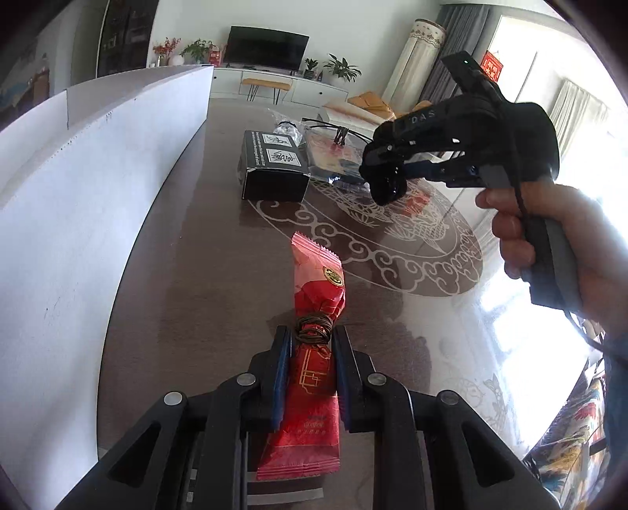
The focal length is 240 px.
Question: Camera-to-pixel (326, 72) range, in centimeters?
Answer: 208.0 cm.

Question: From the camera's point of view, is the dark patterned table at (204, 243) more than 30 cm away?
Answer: No.

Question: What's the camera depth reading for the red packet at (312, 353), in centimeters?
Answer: 10.4 cm.

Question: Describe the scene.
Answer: A black gripper holds a shiny red packet with a dark cord or band wrapped around its middle. Behind it are a small black box and some clear plastic packaging, while a hand on the right holds a black handheld device with a cable. A TV on a white cabinet, several plants and a bright curtained window are in the background.

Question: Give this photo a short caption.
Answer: Gripper holding a red packet

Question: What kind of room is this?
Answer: A living room

